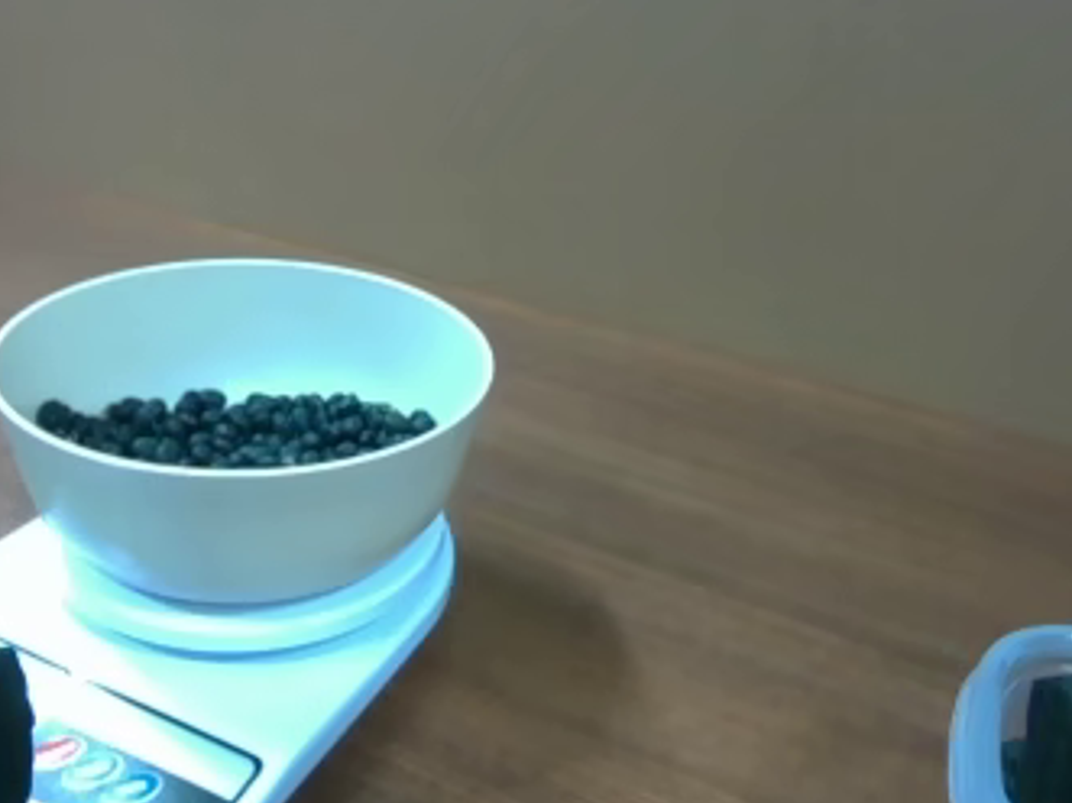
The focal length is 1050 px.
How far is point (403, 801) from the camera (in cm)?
32.1
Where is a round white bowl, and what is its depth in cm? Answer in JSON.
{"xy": [241, 325], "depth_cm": 43.4}
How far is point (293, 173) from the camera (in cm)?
73.8
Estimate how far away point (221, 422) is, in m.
0.396
